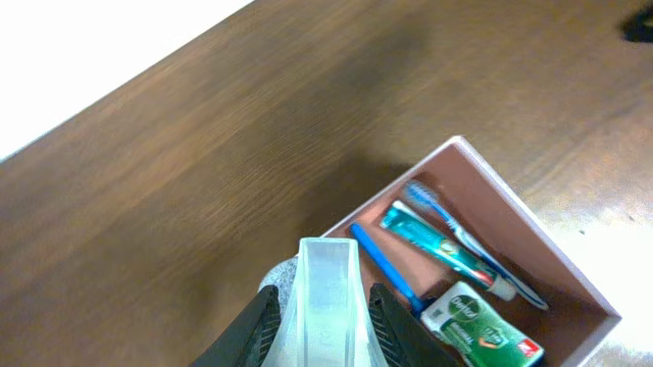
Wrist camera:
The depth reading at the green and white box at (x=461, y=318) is 30.2 cm.
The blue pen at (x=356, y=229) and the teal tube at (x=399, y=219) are 4.8 cm apart.
